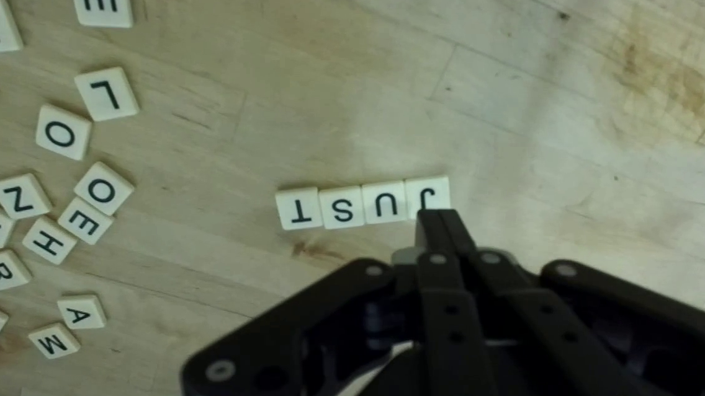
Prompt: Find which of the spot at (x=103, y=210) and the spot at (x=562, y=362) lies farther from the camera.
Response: The spot at (x=103, y=210).

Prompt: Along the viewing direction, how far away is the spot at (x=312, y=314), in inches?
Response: 4.0 inches.

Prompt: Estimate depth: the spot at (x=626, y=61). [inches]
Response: 6.8 inches.

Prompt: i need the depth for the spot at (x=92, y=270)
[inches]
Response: 8.7 inches.

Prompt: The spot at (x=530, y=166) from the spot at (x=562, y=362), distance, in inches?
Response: 5.0 inches.

